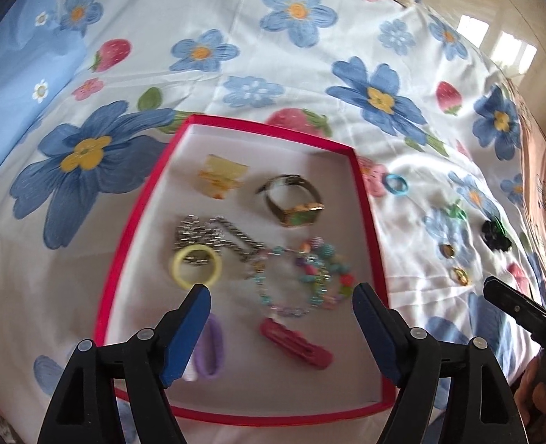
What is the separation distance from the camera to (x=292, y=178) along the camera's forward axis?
24.7 cm

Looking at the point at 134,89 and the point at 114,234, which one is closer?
the point at 114,234

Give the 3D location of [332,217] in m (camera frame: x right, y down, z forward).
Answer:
(0.059, -0.005, 0.232)

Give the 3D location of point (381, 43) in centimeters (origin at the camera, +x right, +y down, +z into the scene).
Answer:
(26.5, -44.6, 42.1)

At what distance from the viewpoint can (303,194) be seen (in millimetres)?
244

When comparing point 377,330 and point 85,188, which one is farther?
point 85,188

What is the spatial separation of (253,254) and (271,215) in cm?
4.4

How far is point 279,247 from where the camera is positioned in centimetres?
20.3

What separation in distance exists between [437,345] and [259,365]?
0.125 metres

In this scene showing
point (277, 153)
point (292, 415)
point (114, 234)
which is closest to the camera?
point (292, 415)

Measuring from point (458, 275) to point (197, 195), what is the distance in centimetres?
32.3

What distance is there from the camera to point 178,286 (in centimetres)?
16.8

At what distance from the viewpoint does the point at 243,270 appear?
0.186 metres

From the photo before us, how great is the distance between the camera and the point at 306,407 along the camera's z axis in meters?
0.130

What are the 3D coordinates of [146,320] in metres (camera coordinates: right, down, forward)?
(-0.094, 0.072, 0.148)

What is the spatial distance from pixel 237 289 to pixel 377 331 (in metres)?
0.121

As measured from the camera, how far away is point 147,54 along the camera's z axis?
37.3 centimetres

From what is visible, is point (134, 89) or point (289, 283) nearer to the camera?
point (289, 283)

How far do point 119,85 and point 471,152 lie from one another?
958 mm

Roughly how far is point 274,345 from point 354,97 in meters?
0.505

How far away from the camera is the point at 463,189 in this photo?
1.204 feet

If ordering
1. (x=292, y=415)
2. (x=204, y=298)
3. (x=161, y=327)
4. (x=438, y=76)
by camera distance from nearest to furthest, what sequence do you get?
(x=161, y=327) < (x=204, y=298) < (x=292, y=415) < (x=438, y=76)

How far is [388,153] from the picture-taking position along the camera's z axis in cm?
34.0
